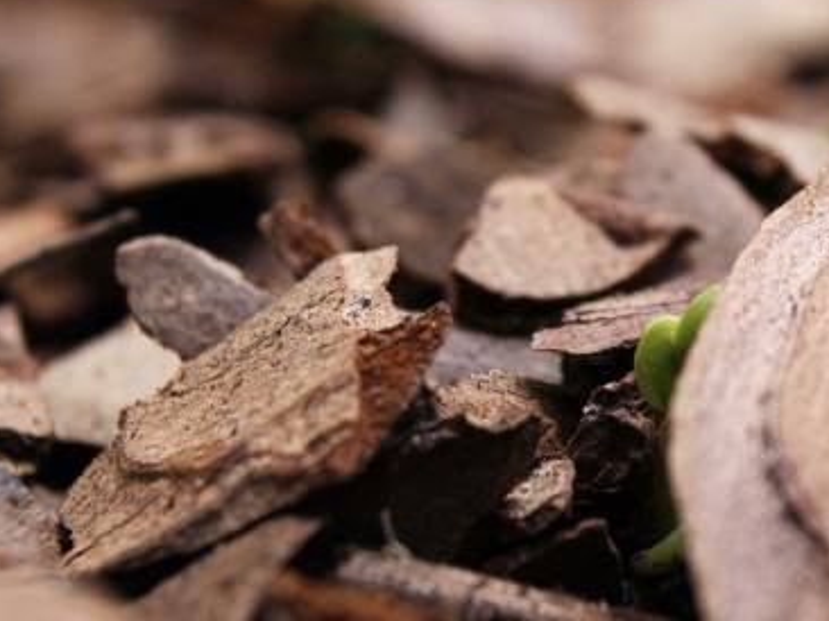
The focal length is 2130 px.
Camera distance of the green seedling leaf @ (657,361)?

Around 212 mm

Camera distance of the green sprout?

Around 212 mm

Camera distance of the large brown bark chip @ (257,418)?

Around 204 mm

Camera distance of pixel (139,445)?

Around 213 mm

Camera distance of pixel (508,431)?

Around 207 mm

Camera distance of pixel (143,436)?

Around 215 mm

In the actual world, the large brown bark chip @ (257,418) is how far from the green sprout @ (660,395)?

Around 40 mm

